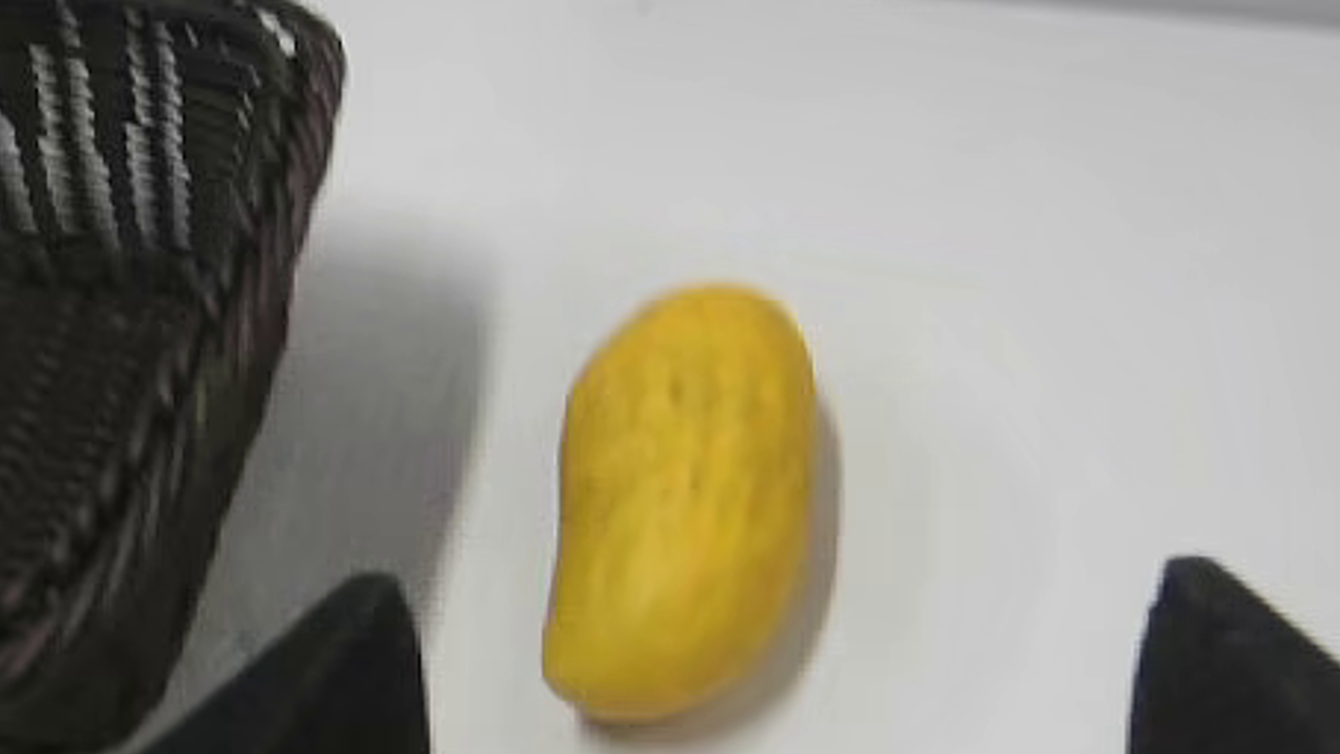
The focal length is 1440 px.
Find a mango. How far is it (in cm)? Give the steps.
Location: (687, 499)
Edges: (669, 725), (709, 285)
Apparent size = √((709 − 669)² + (725 − 285)²) = 442 px
Physical size ≈ 10.6 cm
Depth = focal length × physical size ÷ apparent size = 1440 × 10.6 ÷ 442 = 34.5 cm
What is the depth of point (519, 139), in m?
0.449
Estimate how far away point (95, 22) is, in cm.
35.5
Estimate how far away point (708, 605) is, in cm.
30.8
